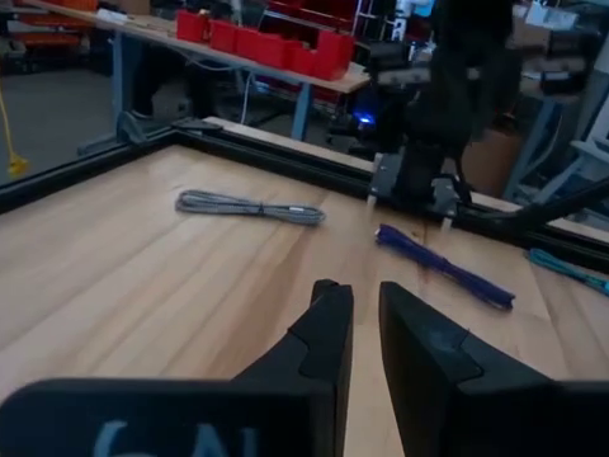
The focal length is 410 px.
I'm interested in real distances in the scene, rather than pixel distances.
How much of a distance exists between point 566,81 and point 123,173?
1.560 ft

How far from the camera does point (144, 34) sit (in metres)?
2.021

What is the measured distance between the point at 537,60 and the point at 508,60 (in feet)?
0.082

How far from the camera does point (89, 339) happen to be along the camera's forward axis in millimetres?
278

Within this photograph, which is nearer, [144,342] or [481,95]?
[144,342]

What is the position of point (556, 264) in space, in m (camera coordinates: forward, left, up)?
(0.496, -0.319, -0.046)

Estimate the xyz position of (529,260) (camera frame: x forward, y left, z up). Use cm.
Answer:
(50.7, -29.0, -4.2)

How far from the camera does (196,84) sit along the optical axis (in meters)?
2.758

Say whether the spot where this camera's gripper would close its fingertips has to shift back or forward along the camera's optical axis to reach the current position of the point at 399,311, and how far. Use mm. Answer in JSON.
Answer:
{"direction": "back", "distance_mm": 24}

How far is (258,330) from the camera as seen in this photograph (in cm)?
31.4

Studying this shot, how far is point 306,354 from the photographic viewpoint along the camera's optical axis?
0.067 m

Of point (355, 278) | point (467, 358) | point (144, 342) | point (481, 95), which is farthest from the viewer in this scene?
point (355, 278)

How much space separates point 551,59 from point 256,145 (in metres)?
0.427

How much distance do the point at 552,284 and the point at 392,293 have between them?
0.461 meters

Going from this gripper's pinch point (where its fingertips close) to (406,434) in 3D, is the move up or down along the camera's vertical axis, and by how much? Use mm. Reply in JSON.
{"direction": "down", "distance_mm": 22}

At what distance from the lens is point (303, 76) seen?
73.20 inches

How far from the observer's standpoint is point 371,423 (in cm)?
25.9

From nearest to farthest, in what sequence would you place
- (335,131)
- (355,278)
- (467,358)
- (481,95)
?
(467,358) < (481,95) < (355,278) < (335,131)

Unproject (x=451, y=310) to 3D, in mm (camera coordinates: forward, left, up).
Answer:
(383, -140, -78)

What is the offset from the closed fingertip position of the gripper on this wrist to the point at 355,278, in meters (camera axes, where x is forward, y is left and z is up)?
(0.291, -0.033, -0.029)

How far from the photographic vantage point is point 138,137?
21.98 inches

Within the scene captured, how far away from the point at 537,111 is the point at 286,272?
192.2cm

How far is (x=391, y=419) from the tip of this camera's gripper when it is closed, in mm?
191

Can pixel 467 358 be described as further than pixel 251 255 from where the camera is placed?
No

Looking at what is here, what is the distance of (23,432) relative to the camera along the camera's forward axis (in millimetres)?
36

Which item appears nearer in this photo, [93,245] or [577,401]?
[577,401]

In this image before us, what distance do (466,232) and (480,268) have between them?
0.090 meters
